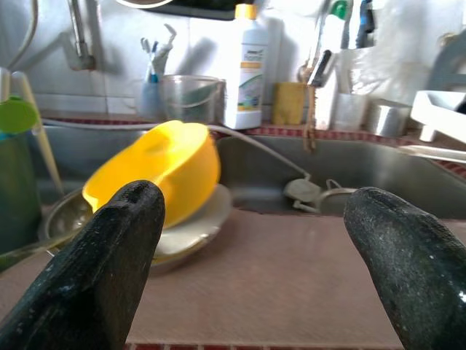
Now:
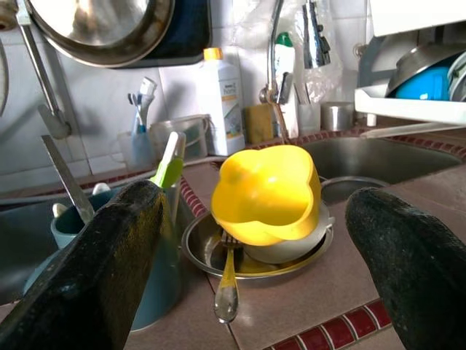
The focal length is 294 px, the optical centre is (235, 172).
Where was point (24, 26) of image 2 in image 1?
out of view
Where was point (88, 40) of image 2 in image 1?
out of view
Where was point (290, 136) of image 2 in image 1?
[318, 127]
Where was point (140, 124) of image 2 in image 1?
[152, 73]
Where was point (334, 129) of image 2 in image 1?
[376, 132]
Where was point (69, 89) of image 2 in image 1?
[99, 23]
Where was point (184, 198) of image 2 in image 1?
hidden
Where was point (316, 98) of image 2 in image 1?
[361, 89]
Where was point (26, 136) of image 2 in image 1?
[55, 61]
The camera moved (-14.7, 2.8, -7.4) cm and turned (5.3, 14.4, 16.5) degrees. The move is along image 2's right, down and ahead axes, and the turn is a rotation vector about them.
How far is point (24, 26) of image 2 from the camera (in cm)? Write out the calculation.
Same point in image 1: out of view, so can't triangulate
Estimated depth ≈ 51.8 cm
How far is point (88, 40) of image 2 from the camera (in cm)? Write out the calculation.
Same point in image 1: out of view, so can't triangulate
Estimated depth ≈ 53.0 cm
